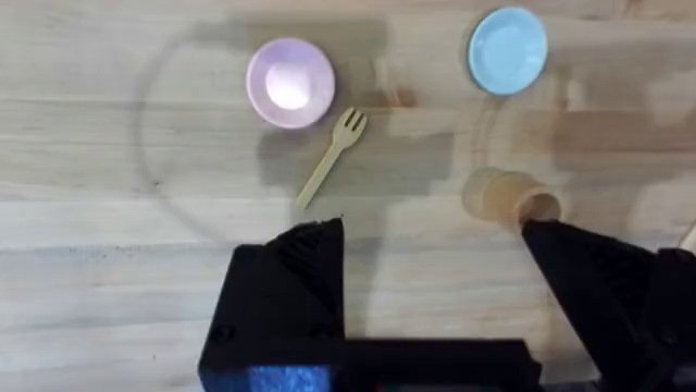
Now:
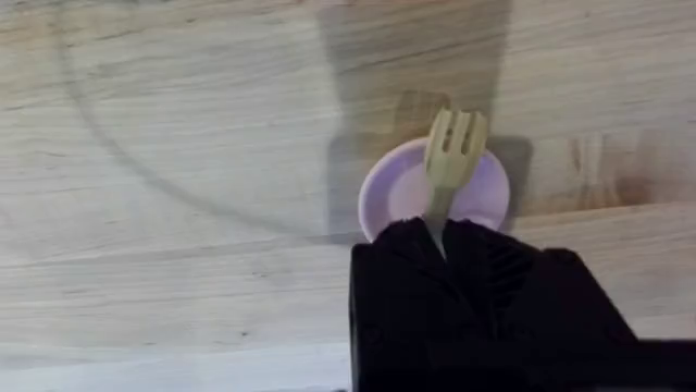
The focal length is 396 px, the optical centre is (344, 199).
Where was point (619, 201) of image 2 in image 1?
[400, 103]
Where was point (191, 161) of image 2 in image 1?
[144, 37]
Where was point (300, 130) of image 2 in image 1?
[215, 27]
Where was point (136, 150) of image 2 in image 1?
[109, 23]
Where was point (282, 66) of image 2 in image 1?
out of view
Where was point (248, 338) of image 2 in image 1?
[160, 187]
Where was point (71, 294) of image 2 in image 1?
[29, 131]
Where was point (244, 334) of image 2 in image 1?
[157, 184]
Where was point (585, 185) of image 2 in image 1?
[380, 89]
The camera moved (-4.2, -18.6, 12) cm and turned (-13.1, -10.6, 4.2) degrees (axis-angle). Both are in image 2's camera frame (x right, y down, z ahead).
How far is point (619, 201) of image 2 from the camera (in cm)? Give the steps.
Same point in image 1: (400, 103)
Lens distortion: small
Without the rotation = (400, 103) rotated by (13.1, 10.6, -4.2) degrees = (475, -15)
Parallax in y = -15 - 201 = -216 px
Pixels from centre = -15 - 199 = -214 px
Depth = (focal length · move down - pixels from centre · move ahead) / parallax = (396 · (-18.6) - (-214) · 12) / (-216) = (-7365.6 - (-2568)) / (-216) = -4797.6 / (-216) = 22.2 cm
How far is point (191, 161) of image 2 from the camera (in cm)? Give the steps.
Same point in image 1: (144, 37)
Lens distortion: small
Without the rotation = (144, 37) rotated by (13.1, 10.6, -4.2) degrees = (196, -49)
Parallax in y = -49 - 161 = -210 px
Pixels from centre = -49 - 199 = -248 px
Depth = (focal length · move down - pixels from centre · move ahead) / parallax = (396 · (-18.6) - (-248) · 12) / (-210) = (-7365.6 - (-2976)) / (-210) = -4389.6 / (-210) = 20.9 cm
